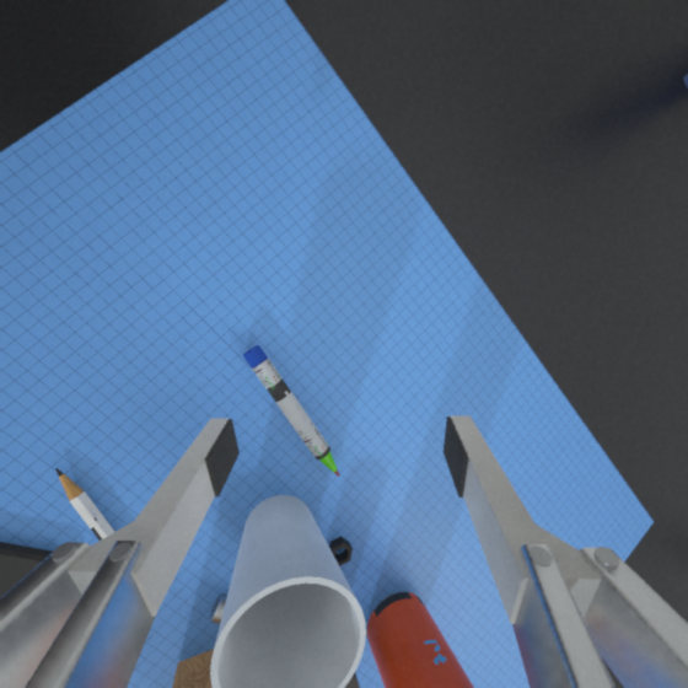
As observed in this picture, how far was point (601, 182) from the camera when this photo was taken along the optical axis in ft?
4.486

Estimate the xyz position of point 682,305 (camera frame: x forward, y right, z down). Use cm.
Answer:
(154.8, 164.1, -18.8)

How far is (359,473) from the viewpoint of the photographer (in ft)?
0.819

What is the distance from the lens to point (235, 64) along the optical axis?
209mm

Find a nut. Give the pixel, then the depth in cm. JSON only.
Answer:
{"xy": [340, 544], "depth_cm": 24.0}

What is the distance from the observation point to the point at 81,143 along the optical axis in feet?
0.622

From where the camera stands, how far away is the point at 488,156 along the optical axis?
1.213 m

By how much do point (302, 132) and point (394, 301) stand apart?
136 mm

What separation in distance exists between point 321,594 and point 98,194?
0.279 meters

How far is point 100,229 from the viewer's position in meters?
0.195

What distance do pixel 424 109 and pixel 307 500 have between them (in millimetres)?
1340

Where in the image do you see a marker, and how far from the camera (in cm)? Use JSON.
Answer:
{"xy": [290, 406], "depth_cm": 21.9}

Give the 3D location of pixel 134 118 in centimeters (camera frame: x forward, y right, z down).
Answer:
(19.6, -12.9, -13.8)

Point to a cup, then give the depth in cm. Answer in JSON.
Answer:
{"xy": [291, 617], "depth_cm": 19.2}

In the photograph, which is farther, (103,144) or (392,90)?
(392,90)

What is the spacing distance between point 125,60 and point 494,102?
4.018ft

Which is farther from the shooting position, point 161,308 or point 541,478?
point 541,478

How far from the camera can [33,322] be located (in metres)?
0.189

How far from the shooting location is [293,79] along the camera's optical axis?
0.718ft

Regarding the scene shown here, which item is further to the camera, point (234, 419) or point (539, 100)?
point (539, 100)

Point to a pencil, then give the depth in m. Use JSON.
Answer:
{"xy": [85, 508], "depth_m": 0.194}
